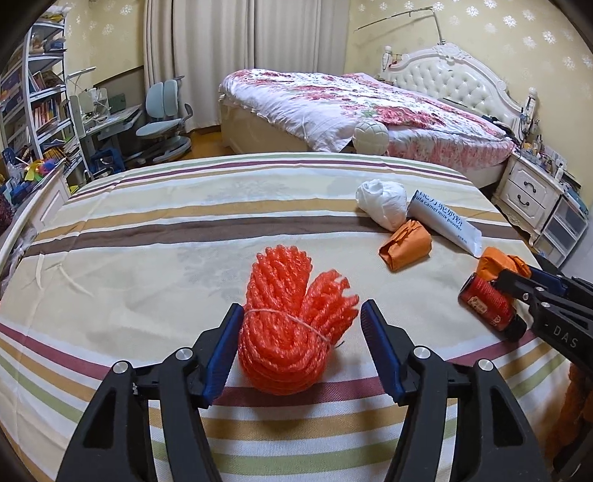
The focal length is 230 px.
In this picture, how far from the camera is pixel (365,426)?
approximately 9.1 cm
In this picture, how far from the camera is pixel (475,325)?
approximately 13.1 cm
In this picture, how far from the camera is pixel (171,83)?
approximately 157.2 cm
